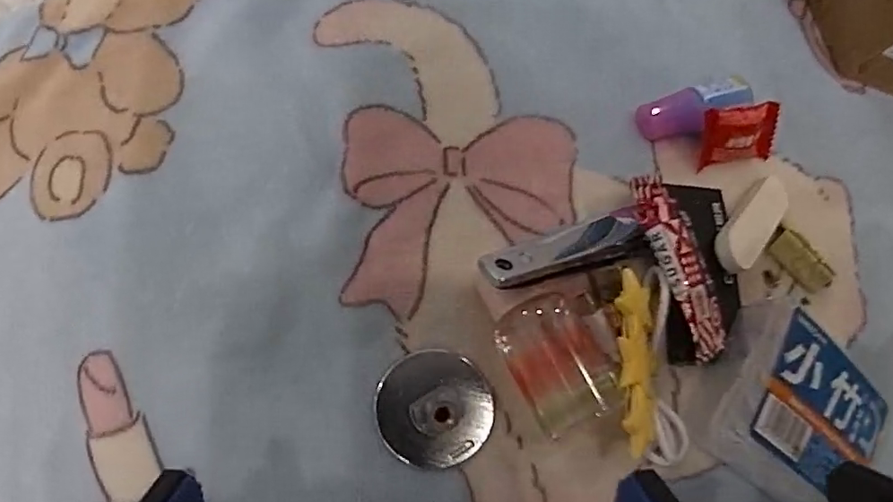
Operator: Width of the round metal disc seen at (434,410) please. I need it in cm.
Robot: I'd put it at 3.6 centimeters.
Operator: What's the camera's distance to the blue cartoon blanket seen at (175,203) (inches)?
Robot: It's 6.6 inches away.
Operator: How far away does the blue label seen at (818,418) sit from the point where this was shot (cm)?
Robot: It's roughly 13.7 centimeters from the lens.
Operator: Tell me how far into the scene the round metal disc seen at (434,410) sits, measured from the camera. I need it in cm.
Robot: Estimated at 16.4 centimeters.
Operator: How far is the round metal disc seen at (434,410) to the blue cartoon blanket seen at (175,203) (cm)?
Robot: Just about 10.8 centimeters.
